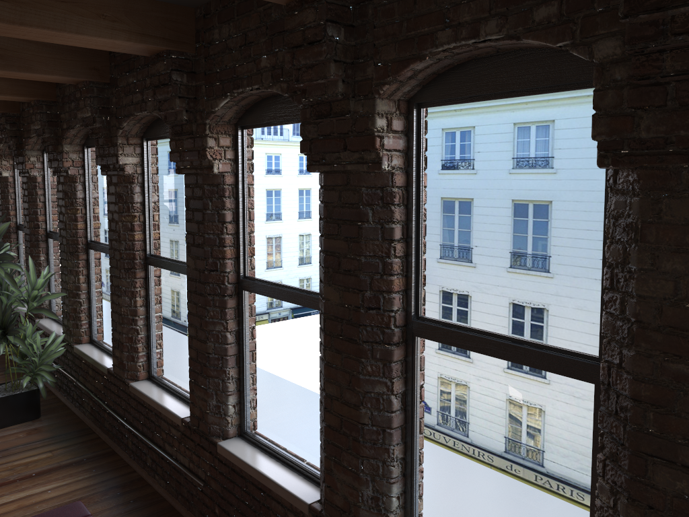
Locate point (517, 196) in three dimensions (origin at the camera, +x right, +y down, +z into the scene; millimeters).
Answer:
(658, -129, 2264)

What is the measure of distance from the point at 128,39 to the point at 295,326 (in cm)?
188

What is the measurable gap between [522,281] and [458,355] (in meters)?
0.45

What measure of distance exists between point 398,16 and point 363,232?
91cm

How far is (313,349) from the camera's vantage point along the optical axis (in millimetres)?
3258

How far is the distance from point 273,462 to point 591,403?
2090mm

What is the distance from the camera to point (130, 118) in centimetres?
449

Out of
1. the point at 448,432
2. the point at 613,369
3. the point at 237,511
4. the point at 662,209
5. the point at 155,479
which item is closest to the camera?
the point at 662,209

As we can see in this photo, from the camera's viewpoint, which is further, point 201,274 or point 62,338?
point 62,338

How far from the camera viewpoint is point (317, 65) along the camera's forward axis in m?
2.54

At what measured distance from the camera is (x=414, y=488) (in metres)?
2.72

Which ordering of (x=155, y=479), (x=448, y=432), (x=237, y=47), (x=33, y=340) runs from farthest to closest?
(x=33, y=340)
(x=155, y=479)
(x=237, y=47)
(x=448, y=432)

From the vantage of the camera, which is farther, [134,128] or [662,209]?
[134,128]

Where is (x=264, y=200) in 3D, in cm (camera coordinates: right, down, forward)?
(-48, -18, 358)

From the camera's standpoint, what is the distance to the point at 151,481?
4.62 m

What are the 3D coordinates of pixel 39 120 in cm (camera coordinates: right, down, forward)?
(-295, -107, 577)

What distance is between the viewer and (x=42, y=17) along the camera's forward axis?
307 centimetres

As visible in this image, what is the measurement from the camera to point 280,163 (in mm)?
3437

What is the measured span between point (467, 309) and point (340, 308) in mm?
619

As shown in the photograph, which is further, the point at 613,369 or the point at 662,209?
the point at 613,369

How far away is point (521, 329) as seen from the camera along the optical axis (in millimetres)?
2286

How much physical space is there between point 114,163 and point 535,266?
367 centimetres

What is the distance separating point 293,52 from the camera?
2604 mm
